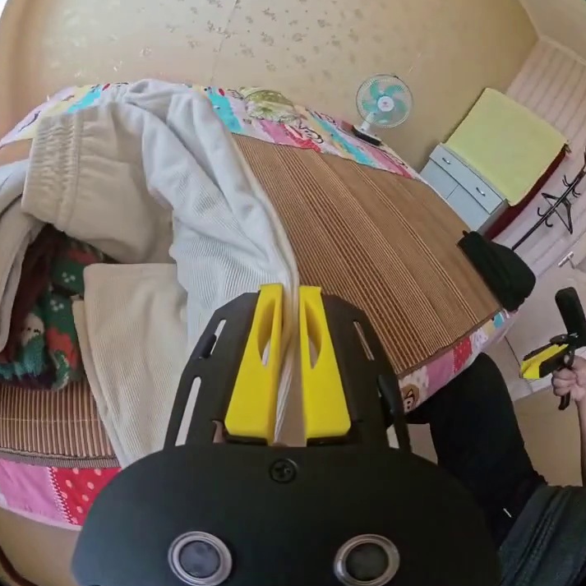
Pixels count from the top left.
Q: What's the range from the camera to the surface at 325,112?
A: 143.3 cm.
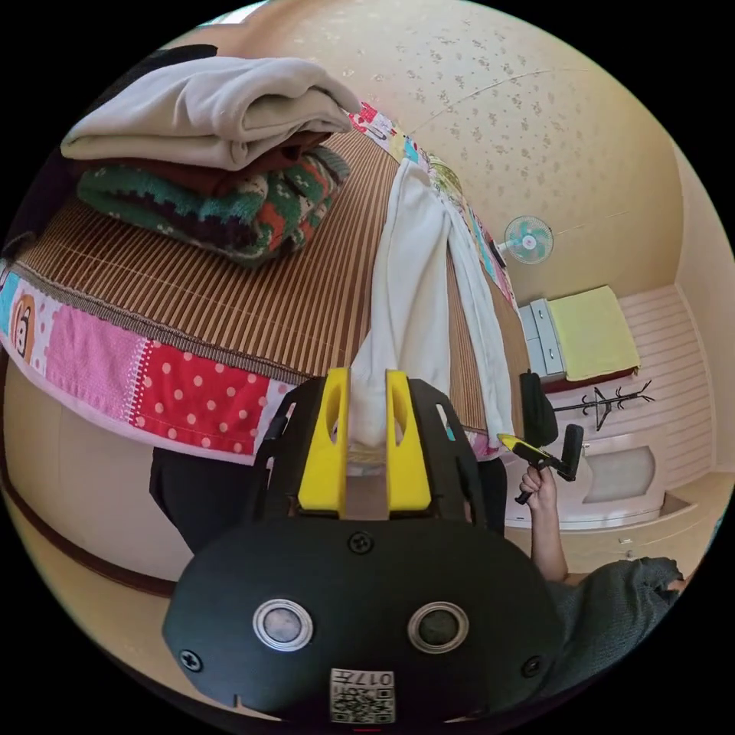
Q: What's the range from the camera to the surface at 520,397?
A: 100.8 cm.
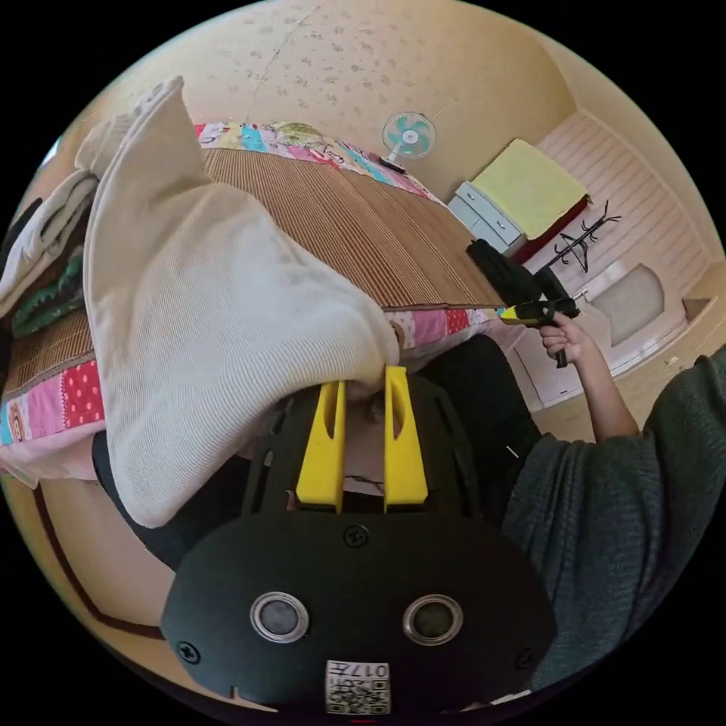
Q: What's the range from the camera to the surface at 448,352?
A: 56.2 cm.
